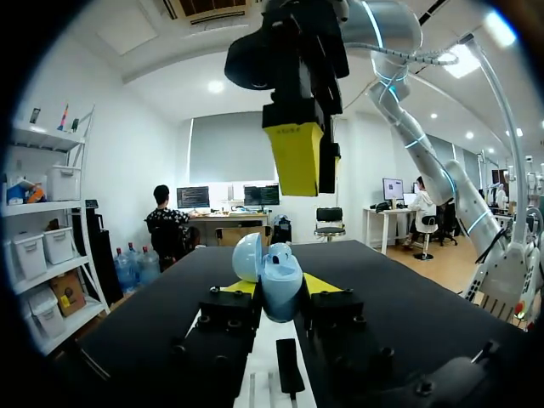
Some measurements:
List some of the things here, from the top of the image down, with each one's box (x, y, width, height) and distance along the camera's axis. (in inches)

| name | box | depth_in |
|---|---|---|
| computer monitor | [383, 178, 21, 22] | 97.7 |
| computer monitor | [244, 184, 36, 23] | 106.1 |
| computer monitor | [177, 186, 33, 22] | 101.9 |
| computer monitor | [403, 193, 14, 13] | 96.9 |
| black office chair | [314, 207, 32, 35] | 83.9 |
| white desk | [363, 208, 53, 46] | 104.5 |
| white desk | [189, 213, 80, 33] | 107.7 |
| white office chair | [413, 216, 25, 45] | 70.6 |

